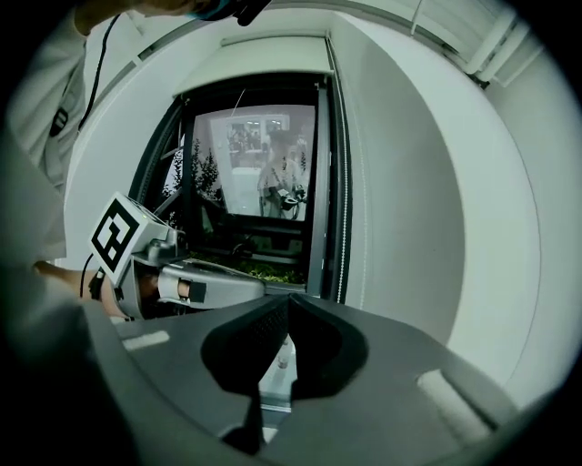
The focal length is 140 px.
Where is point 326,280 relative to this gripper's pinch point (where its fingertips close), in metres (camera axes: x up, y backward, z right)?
(-0.065, -0.200, 0.088)

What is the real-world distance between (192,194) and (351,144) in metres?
0.74

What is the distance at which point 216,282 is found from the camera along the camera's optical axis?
10.7cm

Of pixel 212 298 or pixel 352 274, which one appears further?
pixel 352 274

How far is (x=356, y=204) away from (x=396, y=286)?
18.3cm

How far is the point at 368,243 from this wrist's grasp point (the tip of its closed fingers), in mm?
166

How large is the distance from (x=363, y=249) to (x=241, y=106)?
745 mm

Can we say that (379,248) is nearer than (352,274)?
Yes

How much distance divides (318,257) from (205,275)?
0.25 m

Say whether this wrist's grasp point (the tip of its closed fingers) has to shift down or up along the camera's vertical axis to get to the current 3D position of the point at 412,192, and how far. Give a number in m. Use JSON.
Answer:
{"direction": "up", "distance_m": 0.092}

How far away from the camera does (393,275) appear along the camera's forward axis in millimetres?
134

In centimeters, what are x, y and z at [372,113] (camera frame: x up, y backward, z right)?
(20.9, -18.0, 14.2)

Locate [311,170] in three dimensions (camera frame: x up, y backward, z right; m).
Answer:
(0.259, -0.562, 0.082)

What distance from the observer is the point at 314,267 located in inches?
12.33

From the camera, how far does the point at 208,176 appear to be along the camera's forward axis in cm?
58.3

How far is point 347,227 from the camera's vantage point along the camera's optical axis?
0.936 feet

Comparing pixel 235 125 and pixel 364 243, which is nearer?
pixel 364 243

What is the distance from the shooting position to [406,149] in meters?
0.11

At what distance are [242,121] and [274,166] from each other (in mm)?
265

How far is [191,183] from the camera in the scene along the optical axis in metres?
0.59

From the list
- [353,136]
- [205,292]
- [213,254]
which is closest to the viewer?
[205,292]

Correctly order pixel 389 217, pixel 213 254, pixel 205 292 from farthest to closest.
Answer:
pixel 213 254
pixel 389 217
pixel 205 292

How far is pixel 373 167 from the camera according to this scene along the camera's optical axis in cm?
19.8

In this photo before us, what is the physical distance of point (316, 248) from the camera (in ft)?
1.05

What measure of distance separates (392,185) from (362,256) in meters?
0.13

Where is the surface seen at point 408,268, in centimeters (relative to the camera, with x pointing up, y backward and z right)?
(-3.7, -11.0, 11.6)

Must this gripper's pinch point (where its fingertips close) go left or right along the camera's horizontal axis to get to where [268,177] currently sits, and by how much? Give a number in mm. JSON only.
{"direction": "left", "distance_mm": 99}
